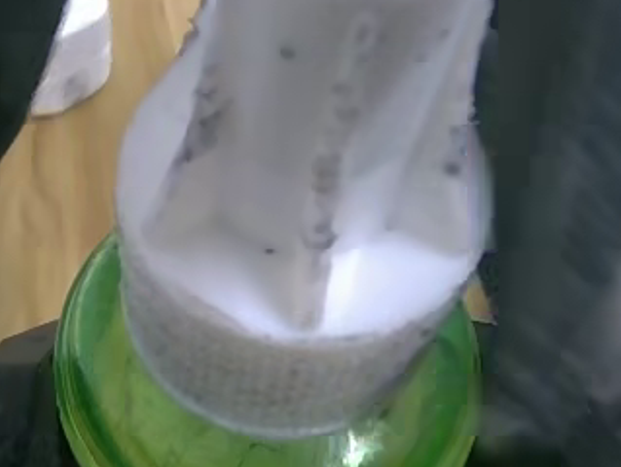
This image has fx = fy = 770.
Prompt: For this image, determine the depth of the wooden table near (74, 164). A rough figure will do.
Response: The camera is 34 cm from the wooden table near (74, 164).

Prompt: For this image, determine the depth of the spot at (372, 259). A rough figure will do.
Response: The camera is 6 cm from the spot at (372, 259).

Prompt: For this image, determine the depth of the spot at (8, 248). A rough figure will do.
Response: The camera is 30 cm from the spot at (8, 248).

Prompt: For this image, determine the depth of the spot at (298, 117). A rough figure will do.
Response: The camera is 5 cm from the spot at (298, 117).

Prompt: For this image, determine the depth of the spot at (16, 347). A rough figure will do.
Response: The camera is 7 cm from the spot at (16, 347).

